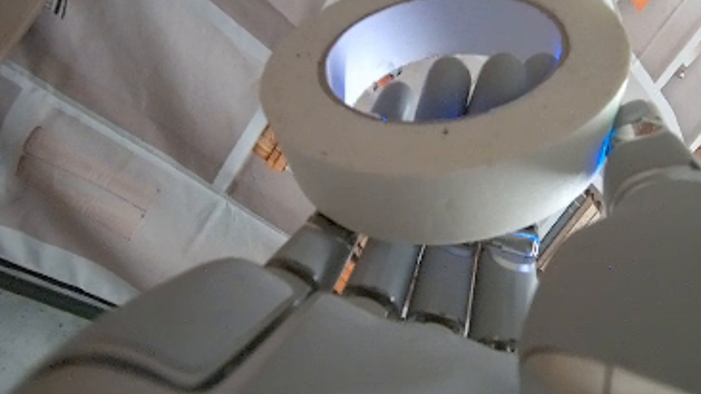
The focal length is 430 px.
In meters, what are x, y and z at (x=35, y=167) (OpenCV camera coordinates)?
(-0.351, -0.028, 0.607)

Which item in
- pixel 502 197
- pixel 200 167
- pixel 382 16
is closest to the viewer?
pixel 502 197

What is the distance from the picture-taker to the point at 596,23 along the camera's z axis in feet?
0.383

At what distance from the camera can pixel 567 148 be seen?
0.090m

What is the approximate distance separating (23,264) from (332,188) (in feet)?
2.187

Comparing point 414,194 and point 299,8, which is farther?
point 299,8

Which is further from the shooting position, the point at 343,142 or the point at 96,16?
the point at 96,16

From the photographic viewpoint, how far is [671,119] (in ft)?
2.082

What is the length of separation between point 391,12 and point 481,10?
33 mm

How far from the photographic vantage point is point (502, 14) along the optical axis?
0.148 metres

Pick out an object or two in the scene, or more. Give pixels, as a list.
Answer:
- masking tape (447, 100)

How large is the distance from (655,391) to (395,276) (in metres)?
0.082

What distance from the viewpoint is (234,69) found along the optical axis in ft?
1.912

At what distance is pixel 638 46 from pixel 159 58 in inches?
26.10

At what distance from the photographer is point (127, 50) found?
57.2 cm

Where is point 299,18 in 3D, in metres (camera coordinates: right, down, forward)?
(-0.054, -0.202, 0.569)

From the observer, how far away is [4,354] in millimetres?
678

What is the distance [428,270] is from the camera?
0.393 ft
